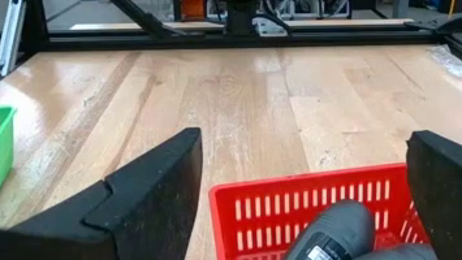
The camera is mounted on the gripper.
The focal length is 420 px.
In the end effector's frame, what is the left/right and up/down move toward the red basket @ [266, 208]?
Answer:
0.7 centimetres left / 13.8 centimetres down
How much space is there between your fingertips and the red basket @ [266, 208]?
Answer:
20.2 centimetres
